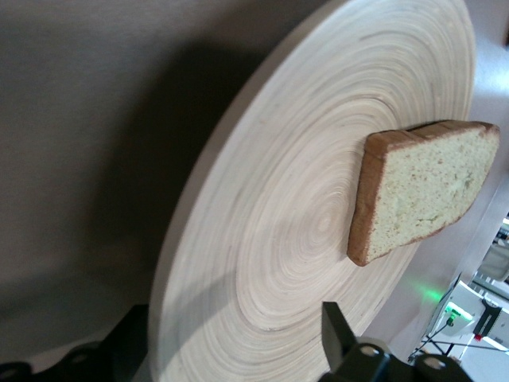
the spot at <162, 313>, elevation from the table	41 mm
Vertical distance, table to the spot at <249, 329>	18 mm
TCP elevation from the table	31 mm
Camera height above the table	120 mm
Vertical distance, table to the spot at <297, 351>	25 mm
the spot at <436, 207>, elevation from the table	54 mm
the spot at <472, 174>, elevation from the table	64 mm
